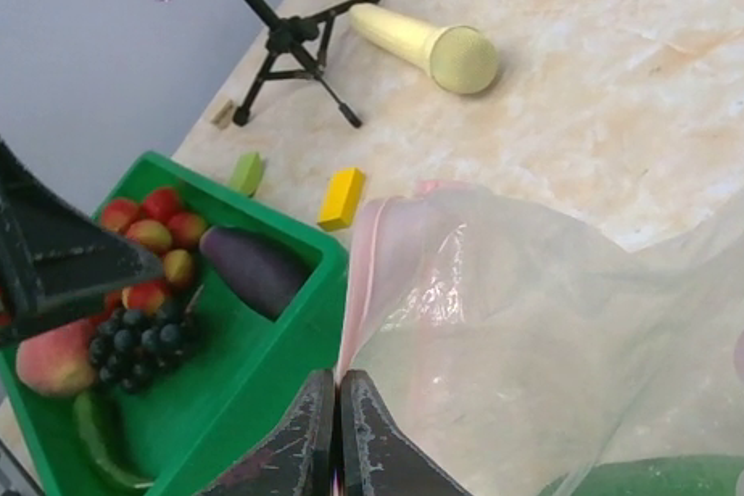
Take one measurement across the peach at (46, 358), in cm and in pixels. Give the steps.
Actual size ≈ 6.3 cm
Edge pixels: (16, 360), (89, 357)
Size in the image = √((89 − 16)² + (360 − 357)²) = 73 px
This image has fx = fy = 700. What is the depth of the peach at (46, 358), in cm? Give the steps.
Depth = focal length × actual size ÷ size in the image = 700 × 6.3 ÷ 73 = 60.4 cm
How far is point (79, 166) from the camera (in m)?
0.804
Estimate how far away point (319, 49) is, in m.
0.679
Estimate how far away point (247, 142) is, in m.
0.711
